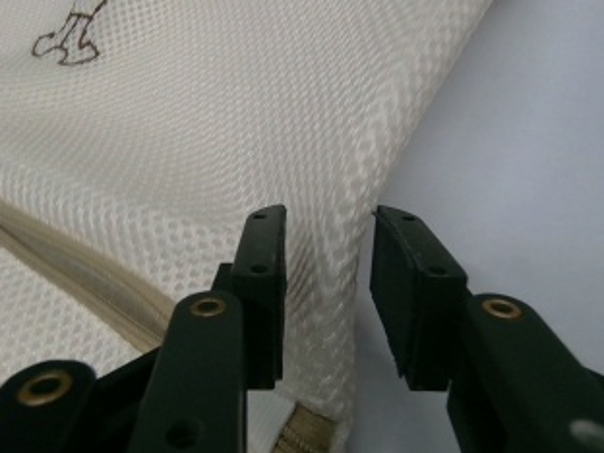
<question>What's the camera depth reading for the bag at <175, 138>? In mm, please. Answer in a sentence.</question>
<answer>From the viewpoint of this photo, the bag at <175, 138> is 164 mm away.</answer>
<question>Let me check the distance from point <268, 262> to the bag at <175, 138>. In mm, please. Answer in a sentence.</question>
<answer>Between point <268, 262> and the bag at <175, 138>, the distance is 106 mm.</answer>
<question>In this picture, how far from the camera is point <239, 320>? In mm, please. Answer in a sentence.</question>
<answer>The distance between the lens and point <239, 320> is 65 mm.</answer>
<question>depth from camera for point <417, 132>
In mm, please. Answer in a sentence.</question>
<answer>The camera sees point <417, 132> at a depth of 153 mm.</answer>
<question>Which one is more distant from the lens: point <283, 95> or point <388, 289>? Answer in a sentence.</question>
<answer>Of point <283, 95> and point <388, 289>, the camera is farther from point <283, 95>.</answer>
